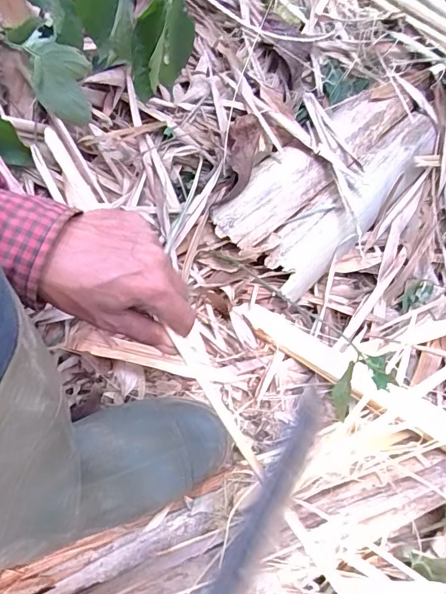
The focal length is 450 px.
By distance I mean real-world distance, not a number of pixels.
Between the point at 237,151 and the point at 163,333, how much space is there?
37.1 cm

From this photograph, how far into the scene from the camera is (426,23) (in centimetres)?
73.9

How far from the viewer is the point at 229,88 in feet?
2.18

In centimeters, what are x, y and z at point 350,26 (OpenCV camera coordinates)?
(21.2, -45.1, 74.7)

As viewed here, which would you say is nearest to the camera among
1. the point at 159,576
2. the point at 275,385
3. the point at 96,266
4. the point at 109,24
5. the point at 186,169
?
the point at 96,266

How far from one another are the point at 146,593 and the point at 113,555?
0.05 metres

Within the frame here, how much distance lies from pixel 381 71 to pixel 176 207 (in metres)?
0.44

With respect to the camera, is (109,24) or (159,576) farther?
(109,24)

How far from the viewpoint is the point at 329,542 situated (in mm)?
395

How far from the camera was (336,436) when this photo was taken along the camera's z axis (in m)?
0.48

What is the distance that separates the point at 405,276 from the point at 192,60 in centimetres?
44.5

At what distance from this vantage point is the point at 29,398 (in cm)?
19.3

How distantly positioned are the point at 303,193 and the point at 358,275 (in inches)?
5.45

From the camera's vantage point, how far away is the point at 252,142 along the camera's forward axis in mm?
611

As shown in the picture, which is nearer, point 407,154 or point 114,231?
point 114,231

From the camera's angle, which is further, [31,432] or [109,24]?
[109,24]

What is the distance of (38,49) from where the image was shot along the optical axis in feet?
1.50

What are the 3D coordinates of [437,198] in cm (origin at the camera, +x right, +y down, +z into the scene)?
(33.4, -15.4, 70.1)

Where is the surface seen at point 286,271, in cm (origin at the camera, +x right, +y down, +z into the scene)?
(8.0, -3.3, 56.9)

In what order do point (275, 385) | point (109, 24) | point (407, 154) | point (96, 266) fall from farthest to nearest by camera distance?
point (407, 154) > point (275, 385) > point (109, 24) > point (96, 266)

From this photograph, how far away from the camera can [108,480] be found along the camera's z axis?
372 millimetres

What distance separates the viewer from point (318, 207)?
615 millimetres

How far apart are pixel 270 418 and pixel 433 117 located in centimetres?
55.9
